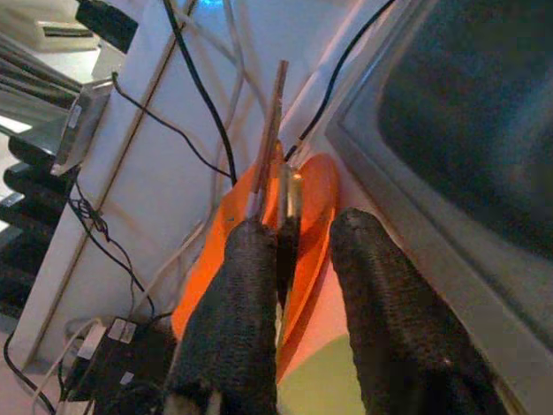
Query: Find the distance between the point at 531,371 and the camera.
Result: Looks like 11.6 centimeters.
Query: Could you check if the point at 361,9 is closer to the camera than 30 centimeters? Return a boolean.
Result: False
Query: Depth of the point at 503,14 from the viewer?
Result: Roughly 33.8 centimeters.
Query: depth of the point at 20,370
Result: It's about 62.7 centimeters away.
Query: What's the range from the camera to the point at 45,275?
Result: I'd say 56.3 centimeters.
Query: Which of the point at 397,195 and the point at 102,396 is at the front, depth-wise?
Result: The point at 397,195, it seems.
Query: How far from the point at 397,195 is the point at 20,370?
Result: approx 71.7 centimeters
